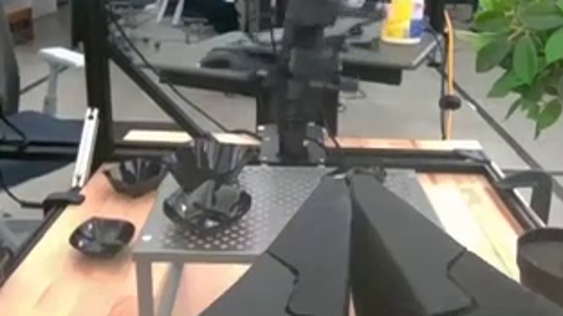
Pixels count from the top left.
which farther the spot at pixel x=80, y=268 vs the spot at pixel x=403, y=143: spot at pixel x=403, y=143
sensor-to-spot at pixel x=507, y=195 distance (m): 0.967
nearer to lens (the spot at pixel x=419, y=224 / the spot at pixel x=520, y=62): spot at pixel x=419, y=224
